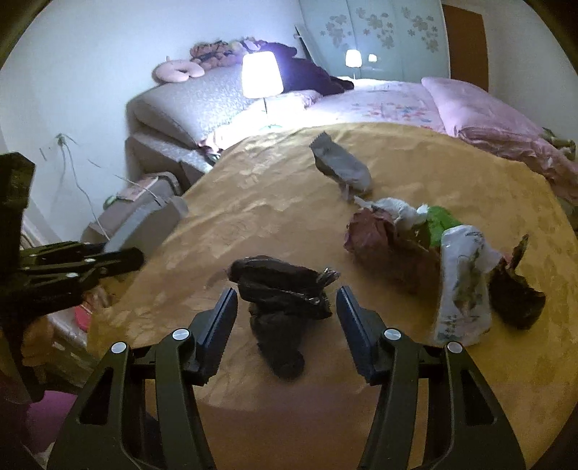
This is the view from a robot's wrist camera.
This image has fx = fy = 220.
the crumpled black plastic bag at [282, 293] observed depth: 5.0 in
